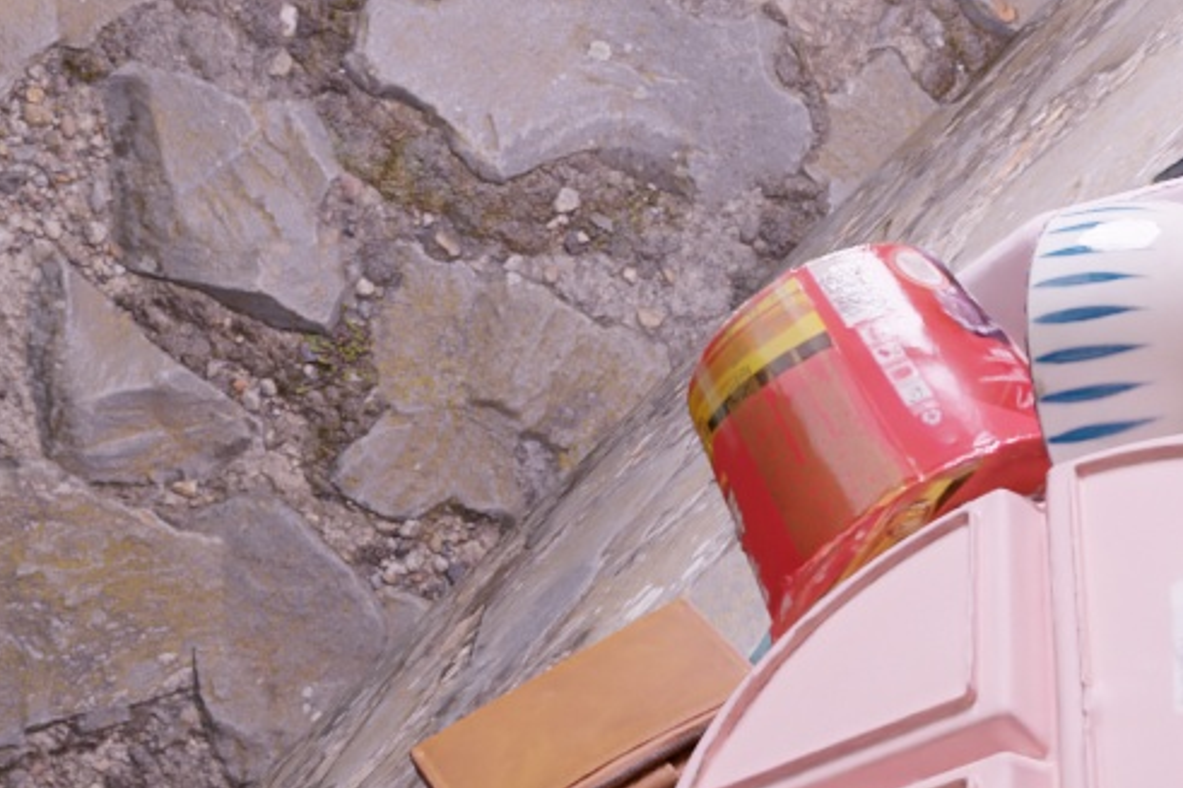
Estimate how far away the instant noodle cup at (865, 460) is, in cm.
77.3
